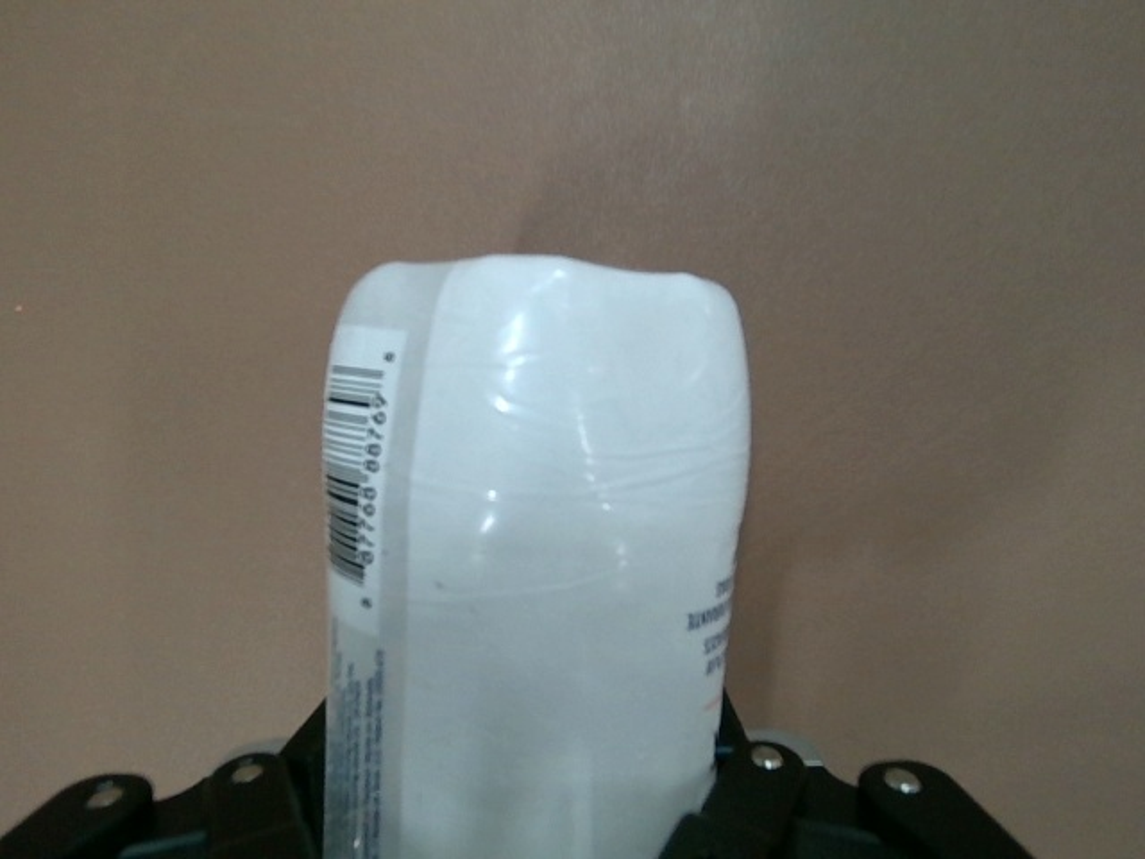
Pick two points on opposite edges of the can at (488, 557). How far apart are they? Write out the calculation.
Physical size ≈ 6.5 cm
Edges: (330, 557), (734, 557)
Size in the image = 734 − 330 = 404 px
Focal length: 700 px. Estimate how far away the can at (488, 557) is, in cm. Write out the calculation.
Distance = focal length × physical size ÷ size in the image = 700 × 6.5 ÷ 404 = 11.3 cm
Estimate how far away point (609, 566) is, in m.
0.105
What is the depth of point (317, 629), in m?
0.217
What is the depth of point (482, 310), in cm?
10.4
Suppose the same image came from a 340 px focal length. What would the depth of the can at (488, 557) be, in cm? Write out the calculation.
Distance = focal length × physical size ÷ size in the image = 340 × 6.5 ÷ 404 = 5.5 cm
